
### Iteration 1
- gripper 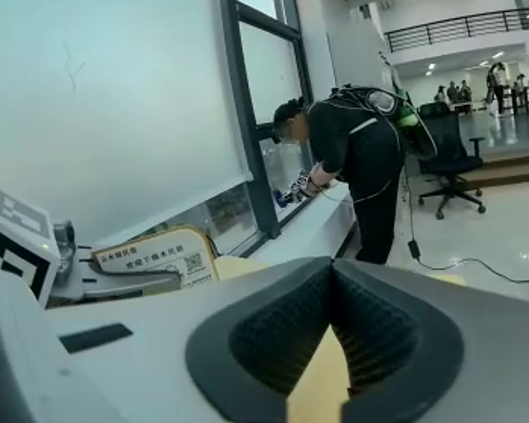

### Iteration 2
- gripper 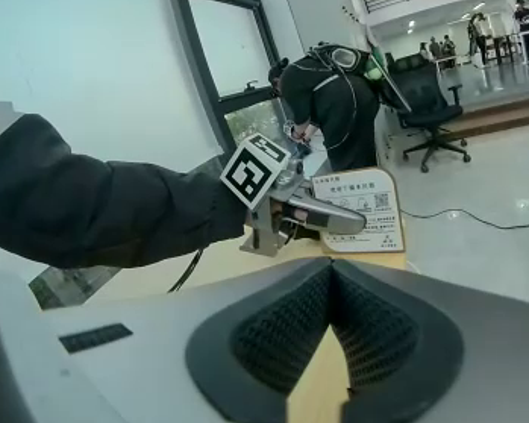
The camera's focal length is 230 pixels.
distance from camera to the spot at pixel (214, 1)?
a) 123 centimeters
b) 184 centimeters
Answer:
a)
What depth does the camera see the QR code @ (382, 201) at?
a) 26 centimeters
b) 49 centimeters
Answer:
a)
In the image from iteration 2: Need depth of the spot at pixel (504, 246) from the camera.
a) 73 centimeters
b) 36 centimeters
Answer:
a)
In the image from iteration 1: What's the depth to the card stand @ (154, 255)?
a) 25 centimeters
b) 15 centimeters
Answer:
a)
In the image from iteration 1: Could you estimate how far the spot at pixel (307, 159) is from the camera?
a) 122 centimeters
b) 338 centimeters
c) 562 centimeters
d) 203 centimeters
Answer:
d)
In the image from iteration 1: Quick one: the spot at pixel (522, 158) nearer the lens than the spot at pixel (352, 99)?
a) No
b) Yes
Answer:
a)
